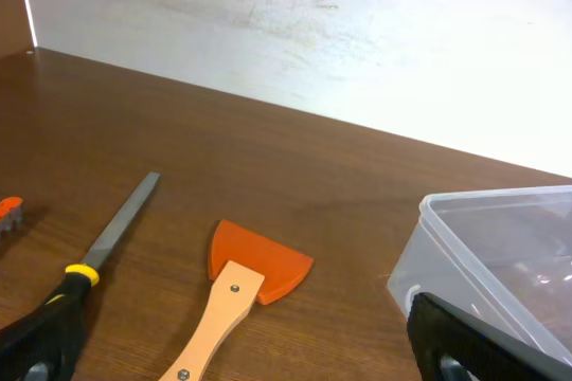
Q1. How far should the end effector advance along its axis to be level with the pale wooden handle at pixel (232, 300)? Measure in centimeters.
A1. 13.1 cm along the approach axis.

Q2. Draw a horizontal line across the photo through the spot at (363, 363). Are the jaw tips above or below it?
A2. The jaw tips appear above the spot at (363, 363) in the photo.

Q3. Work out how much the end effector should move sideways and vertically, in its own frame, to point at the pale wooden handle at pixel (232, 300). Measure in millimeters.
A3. You'd move 12 mm left and 120 mm down.

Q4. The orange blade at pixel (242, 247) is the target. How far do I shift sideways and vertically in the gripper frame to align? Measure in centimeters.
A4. The gripper should go 0.6 cm left and 11.5 cm down.

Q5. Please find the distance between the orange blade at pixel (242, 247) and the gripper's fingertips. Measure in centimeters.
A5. Estimated at 22.6 cm.

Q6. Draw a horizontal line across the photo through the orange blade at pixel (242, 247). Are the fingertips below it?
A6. Yes.

